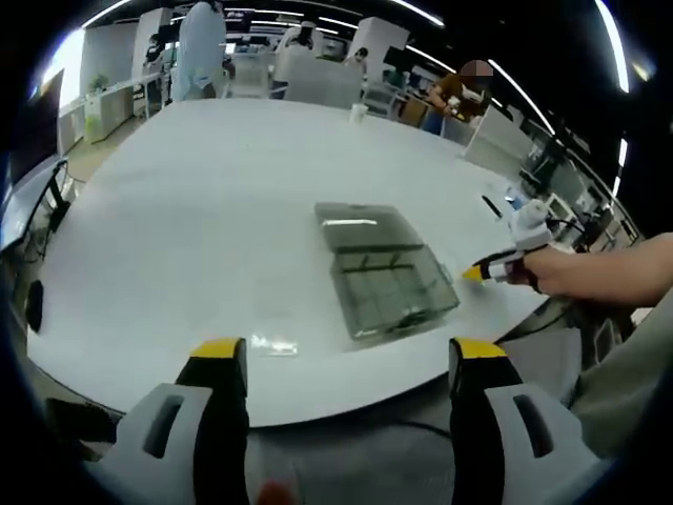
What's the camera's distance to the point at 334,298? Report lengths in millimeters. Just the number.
295
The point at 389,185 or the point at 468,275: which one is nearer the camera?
point at 468,275
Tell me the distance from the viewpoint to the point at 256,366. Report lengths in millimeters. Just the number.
205
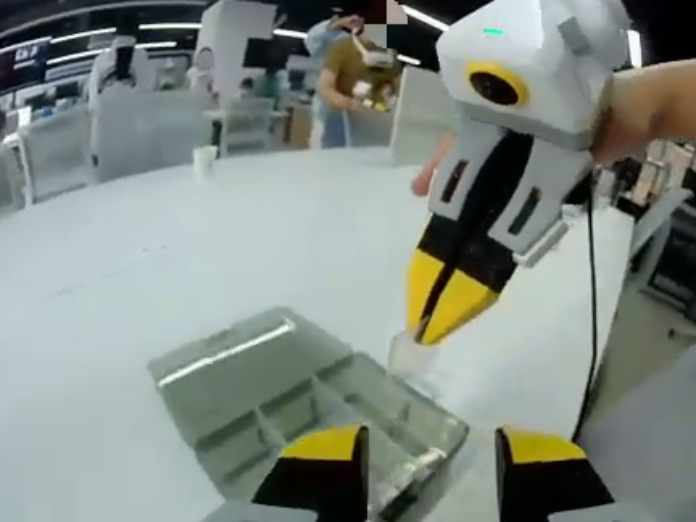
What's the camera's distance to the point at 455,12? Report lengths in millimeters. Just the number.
3770
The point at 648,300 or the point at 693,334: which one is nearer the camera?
point at 693,334
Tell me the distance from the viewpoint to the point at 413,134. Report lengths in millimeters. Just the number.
1198
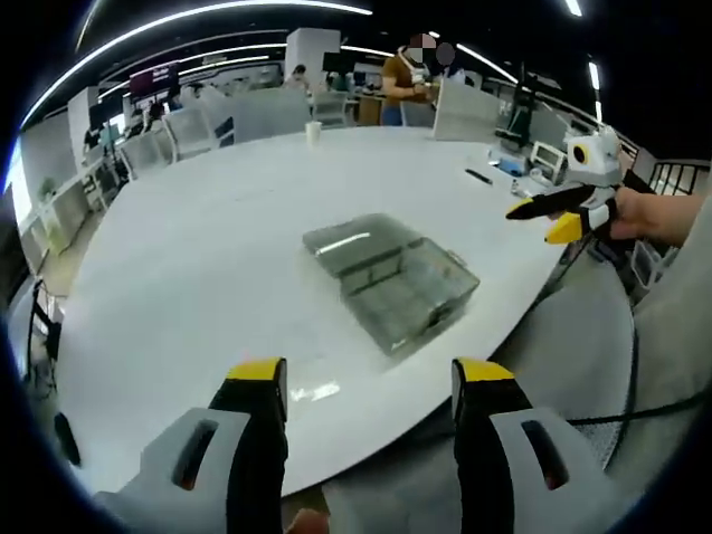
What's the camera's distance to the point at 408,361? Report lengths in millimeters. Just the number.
263
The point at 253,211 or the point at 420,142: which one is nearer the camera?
point at 253,211
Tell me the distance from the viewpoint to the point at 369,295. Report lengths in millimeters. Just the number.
330
